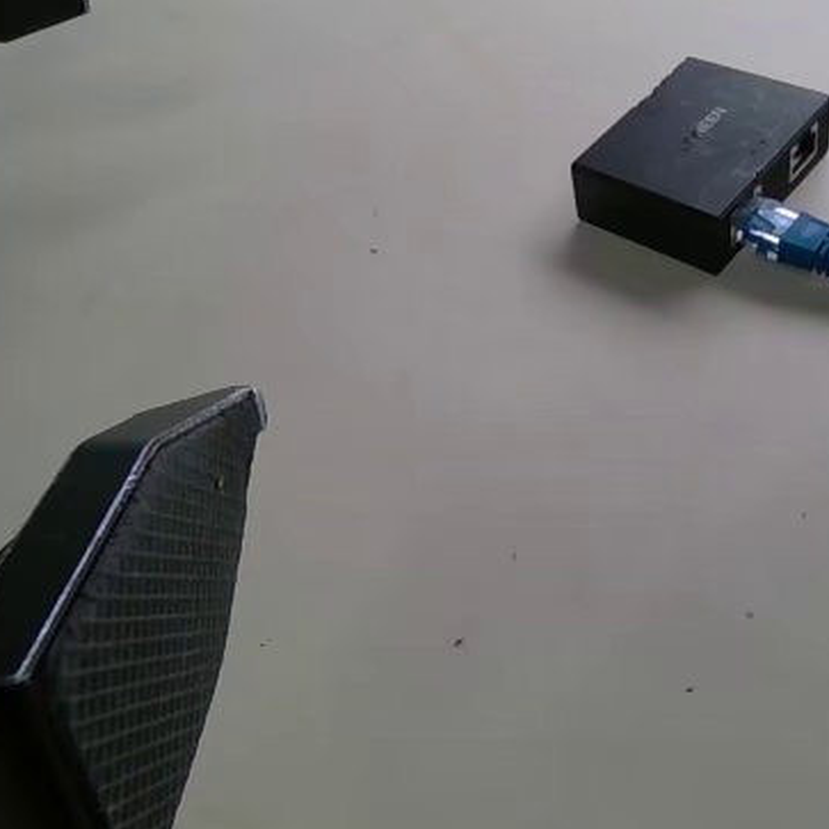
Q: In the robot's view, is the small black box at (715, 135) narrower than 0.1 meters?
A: yep
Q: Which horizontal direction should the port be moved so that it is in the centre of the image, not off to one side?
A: left
